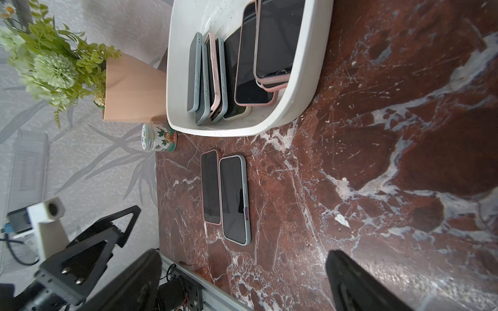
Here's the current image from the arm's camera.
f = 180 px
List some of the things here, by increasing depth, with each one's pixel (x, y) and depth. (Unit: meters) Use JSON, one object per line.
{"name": "smartphone", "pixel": [278, 26], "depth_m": 0.215}
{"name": "smartphone", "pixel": [273, 87], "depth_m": 0.229}
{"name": "smartphone", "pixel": [247, 92], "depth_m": 0.280}
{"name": "smartphone", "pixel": [215, 94], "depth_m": 0.323}
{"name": "smartphone", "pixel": [235, 222], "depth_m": 0.323}
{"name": "smartphone", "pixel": [234, 111], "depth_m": 0.327}
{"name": "smartphone", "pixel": [219, 112], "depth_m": 0.346}
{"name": "smartphone", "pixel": [201, 114], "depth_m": 0.356}
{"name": "green artificial plant", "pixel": [56, 65], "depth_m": 0.360}
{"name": "white plastic bin", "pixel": [221, 18], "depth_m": 0.377}
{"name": "smartphone", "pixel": [195, 56], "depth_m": 0.391}
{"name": "smartphone", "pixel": [210, 160], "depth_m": 0.397}
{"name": "beige flower pot", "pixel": [136, 92], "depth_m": 0.492}
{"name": "small white green jar", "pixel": [155, 137], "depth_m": 0.526}

